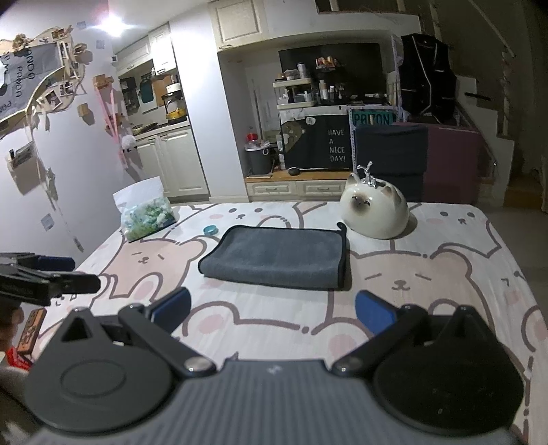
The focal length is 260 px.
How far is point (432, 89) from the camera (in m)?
1.42
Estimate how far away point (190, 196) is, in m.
2.75
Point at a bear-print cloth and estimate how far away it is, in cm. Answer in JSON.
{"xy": [453, 260], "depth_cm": 43.4}
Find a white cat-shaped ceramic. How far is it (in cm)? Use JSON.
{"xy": [373, 207], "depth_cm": 51.6}
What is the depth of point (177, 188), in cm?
273.3
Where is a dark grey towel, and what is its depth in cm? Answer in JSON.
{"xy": [301, 258], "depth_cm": 51.8}
